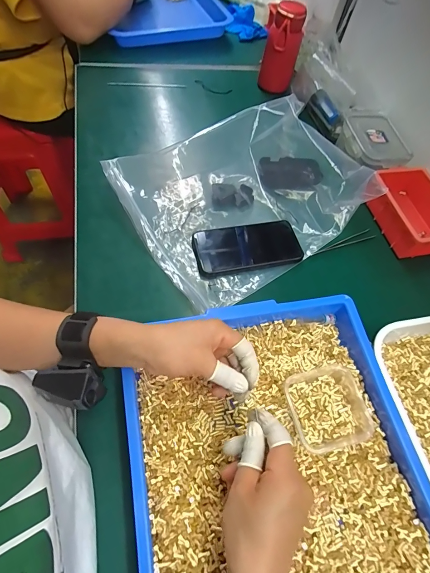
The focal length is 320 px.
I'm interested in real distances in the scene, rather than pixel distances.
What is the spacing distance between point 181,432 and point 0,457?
0.589ft

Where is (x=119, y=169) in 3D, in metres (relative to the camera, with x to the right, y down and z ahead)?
(-0.147, -0.182, 0.490)

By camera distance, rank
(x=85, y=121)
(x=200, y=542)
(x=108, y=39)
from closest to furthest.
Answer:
(x=200, y=542) → (x=85, y=121) → (x=108, y=39)

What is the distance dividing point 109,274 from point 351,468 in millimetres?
376

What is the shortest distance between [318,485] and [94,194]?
0.50 metres

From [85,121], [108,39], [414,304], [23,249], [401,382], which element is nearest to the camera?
[401,382]

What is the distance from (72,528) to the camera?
10.58 inches

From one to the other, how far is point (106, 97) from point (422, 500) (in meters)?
0.79

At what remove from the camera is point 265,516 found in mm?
225

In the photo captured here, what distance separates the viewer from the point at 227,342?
30.7 centimetres

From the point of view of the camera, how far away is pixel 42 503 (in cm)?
20.6

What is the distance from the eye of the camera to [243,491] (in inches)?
9.59

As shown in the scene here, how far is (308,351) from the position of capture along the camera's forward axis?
403 mm

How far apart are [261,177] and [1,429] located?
19.34 inches

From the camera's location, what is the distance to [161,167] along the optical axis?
1.648 feet

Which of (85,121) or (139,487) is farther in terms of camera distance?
(85,121)

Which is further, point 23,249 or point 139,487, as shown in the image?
point 23,249

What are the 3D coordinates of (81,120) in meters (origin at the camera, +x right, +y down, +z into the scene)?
(-0.248, -0.308, 0.586)

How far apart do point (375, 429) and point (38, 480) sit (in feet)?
1.10

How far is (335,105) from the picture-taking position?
1.993 feet

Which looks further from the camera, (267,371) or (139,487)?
(267,371)

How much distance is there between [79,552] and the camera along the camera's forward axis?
0.27m

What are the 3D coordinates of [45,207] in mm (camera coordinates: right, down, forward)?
(-777, -362, 1445)
